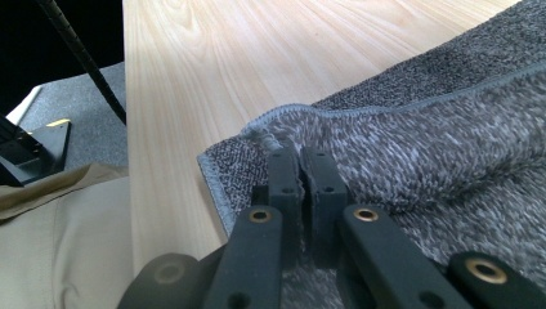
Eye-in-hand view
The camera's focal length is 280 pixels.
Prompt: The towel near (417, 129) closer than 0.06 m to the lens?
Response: no

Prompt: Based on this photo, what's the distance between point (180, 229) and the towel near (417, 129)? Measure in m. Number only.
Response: 0.131

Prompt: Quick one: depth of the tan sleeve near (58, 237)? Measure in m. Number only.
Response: 0.221

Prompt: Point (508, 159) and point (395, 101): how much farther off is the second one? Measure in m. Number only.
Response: 0.052

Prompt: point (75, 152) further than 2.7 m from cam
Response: no

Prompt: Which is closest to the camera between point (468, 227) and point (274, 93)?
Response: point (468, 227)

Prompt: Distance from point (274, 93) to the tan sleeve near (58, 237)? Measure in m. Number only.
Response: 0.206

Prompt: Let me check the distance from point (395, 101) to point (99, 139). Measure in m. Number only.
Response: 1.411

